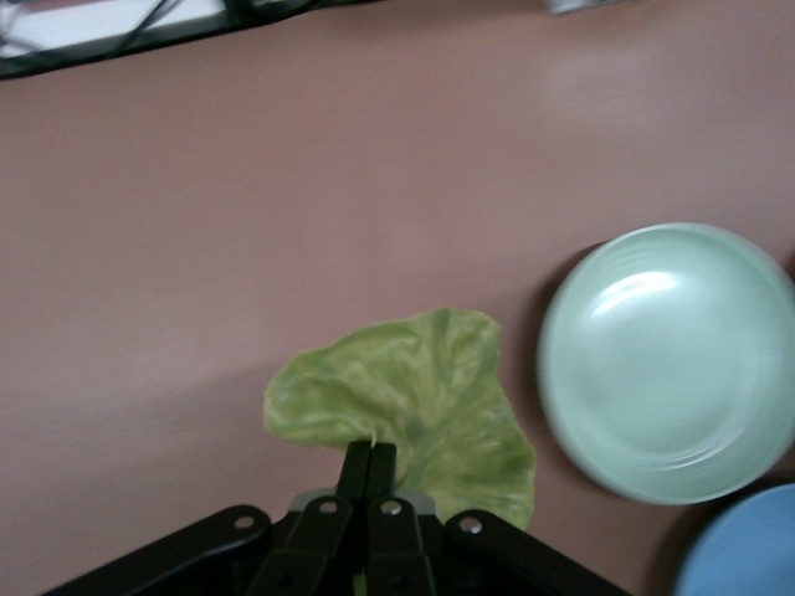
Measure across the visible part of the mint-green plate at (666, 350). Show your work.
Real size ~ 19.8 cm
Edges: (667, 225), (667, 502)
Apparent size = 502 - 225 = 277 px
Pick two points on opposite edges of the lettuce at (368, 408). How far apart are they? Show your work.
Real size ~ 8.4 cm
Edges: (264, 401), (516, 420)
Apparent size = sqrt((516 - 264)**2 + (420 - 401)**2) = 253 px
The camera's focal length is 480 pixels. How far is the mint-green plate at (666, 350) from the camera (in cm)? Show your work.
Distance from the camera = focal length * real size / apparent size = 480 * 19.8 / 277 = 34.3 cm
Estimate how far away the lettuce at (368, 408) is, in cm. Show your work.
Distance from the camera = focal length * real size / apparent size = 480 * 8.4 / 253 = 15.9 cm
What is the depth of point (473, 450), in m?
0.160
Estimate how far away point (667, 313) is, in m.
0.366
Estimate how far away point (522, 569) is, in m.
0.096
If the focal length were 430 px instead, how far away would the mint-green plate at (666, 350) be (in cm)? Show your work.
Distance from the camera = focal length * real size / apparent size = 430 * 19.8 / 277 = 30.7 cm
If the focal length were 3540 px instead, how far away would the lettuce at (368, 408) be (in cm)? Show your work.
Distance from the camera = focal length * real size / apparent size = 3540 * 8.4 / 253 = 117.5 cm
